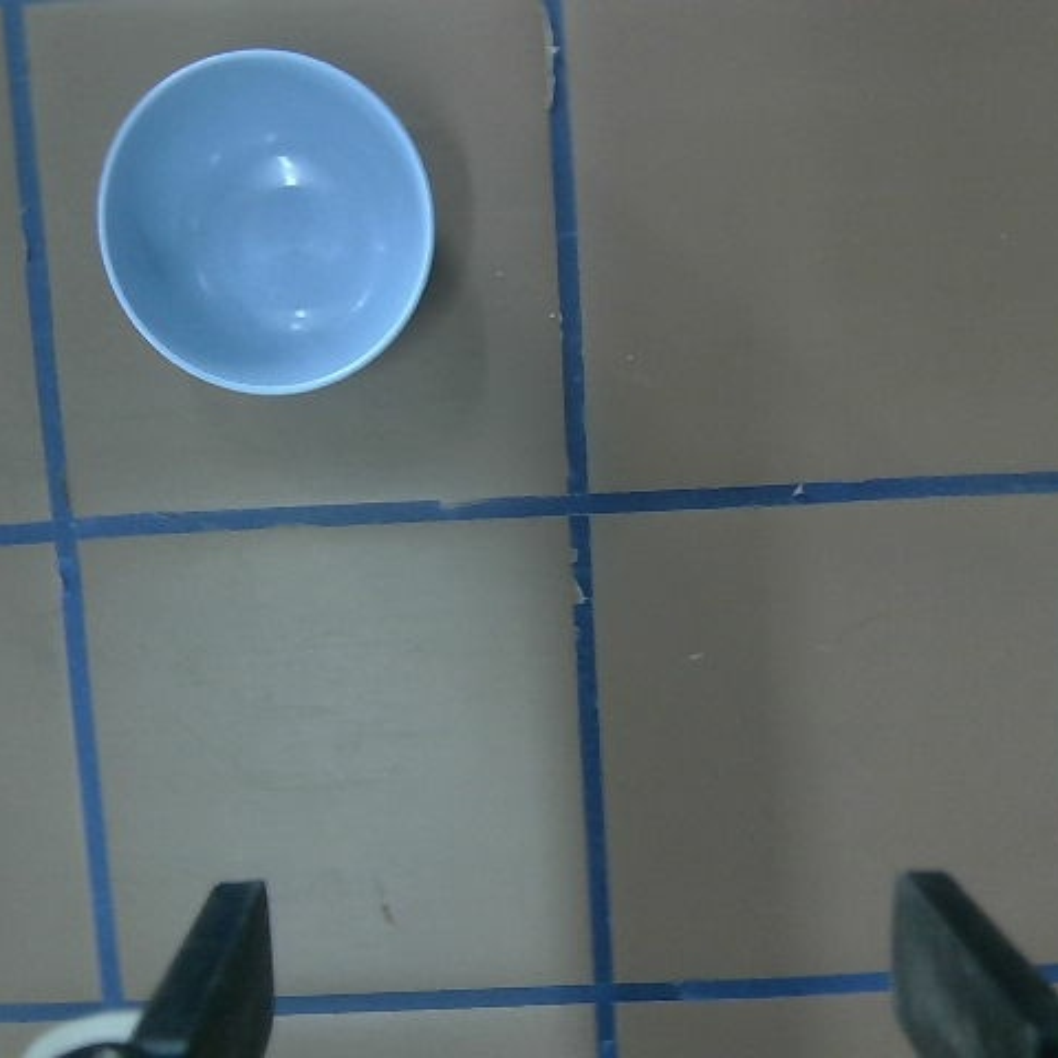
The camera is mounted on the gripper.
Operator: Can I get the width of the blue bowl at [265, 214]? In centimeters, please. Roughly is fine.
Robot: 13
